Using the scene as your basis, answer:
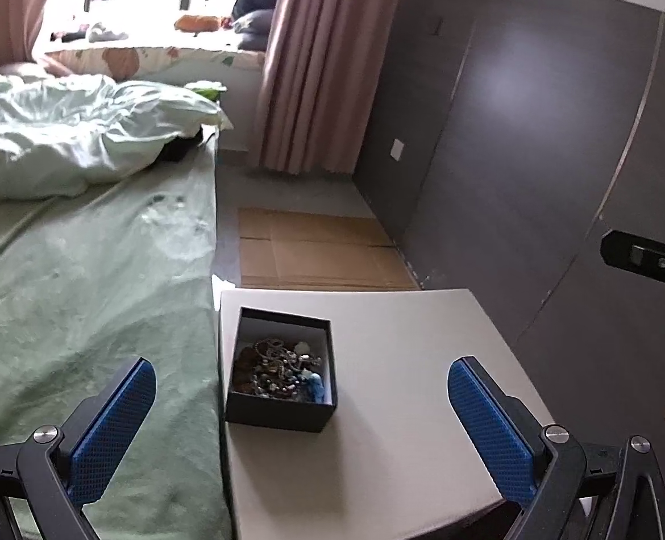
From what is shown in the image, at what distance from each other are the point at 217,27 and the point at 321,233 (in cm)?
159.0

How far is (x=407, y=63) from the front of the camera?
140.1cm

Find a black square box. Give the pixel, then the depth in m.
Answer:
[279, 370], 0.360 m

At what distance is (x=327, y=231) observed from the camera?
1.515 m

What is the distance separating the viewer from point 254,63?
58.70 inches

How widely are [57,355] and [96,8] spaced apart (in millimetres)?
2717

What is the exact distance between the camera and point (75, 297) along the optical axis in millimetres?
369

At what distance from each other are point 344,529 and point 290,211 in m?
1.432

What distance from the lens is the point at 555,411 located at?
71.2 cm

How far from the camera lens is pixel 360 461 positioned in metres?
0.322

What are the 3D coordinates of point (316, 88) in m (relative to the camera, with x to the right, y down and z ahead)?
(-0.061, -0.873, 1.534)

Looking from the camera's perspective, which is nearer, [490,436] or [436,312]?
[490,436]

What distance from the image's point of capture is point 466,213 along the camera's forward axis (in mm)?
1106

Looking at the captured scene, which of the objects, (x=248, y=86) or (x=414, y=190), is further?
(x=248, y=86)

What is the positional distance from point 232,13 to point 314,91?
81.3cm

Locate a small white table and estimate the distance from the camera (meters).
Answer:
(410, 440), 0.356 meters

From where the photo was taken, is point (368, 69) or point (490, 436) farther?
point (368, 69)

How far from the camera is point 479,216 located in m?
1.049

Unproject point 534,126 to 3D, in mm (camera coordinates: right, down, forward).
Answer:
(576, -390, 804)

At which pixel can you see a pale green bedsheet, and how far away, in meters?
[58, 293], 0.362 meters
